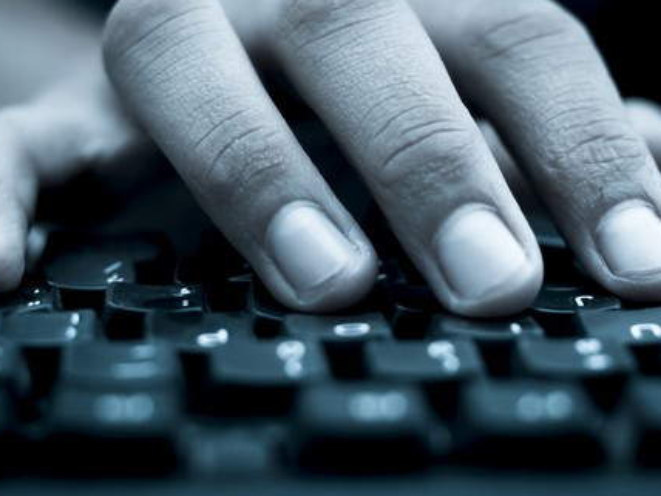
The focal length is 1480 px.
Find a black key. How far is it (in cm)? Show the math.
Pixel: (528, 425)
Endpoints: (456, 421), (601, 430)
Span in pixels = sqrt((601 - 456)**2 + (430 - 421)**2) = 145 px
Real span ~ 1.7 cm
Distance from the camera = focal length * real span / span in pixels = 1480 * 1.7 / 145 = 17.4 cm
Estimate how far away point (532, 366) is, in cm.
18.4
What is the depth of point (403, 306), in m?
0.211
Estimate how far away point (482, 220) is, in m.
0.214
